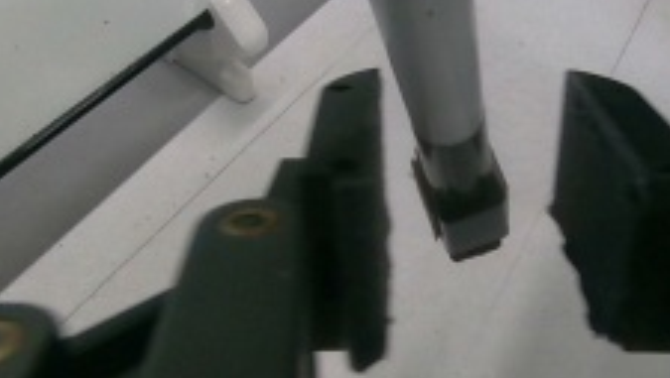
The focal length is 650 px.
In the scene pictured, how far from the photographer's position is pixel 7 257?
6.89 inches

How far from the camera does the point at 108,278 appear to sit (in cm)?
17.8

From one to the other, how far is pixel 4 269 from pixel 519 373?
14.2 cm

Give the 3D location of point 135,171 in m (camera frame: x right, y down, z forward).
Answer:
(-0.056, -0.005, 0.197)

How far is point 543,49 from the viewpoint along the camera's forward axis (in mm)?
279

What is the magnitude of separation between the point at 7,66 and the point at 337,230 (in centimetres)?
10.9

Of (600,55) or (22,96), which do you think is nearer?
(22,96)

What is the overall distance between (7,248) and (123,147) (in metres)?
0.042

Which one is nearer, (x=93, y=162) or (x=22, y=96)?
(x=22, y=96)

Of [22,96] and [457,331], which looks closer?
[22,96]

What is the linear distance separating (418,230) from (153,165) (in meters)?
0.083

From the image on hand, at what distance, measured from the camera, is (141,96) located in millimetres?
212

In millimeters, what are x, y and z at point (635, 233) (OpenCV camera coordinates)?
(38, 6, 77)

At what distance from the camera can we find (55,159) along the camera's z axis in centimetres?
19.3

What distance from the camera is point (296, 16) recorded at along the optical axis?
249 mm

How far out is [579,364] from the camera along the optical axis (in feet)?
0.639

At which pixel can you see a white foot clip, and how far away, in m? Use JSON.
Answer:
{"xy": [224, 22], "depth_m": 0.193}

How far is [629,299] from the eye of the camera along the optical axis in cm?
8.0
